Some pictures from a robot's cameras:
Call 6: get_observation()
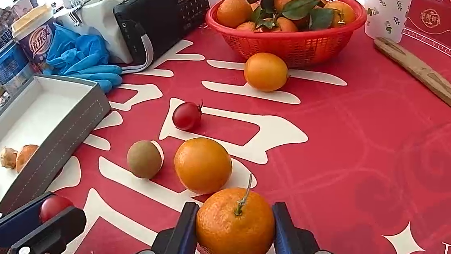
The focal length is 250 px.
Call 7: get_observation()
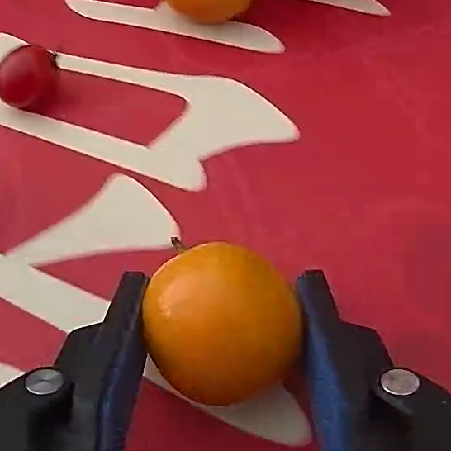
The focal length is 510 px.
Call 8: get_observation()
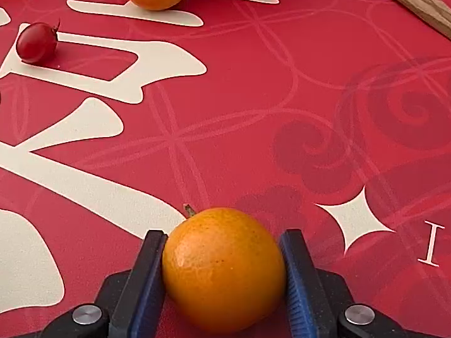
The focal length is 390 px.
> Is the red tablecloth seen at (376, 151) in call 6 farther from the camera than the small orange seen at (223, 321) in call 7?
yep
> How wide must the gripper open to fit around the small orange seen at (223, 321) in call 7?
0.032 metres
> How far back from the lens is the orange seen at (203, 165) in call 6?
0.140 metres
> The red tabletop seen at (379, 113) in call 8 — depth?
0.167 metres
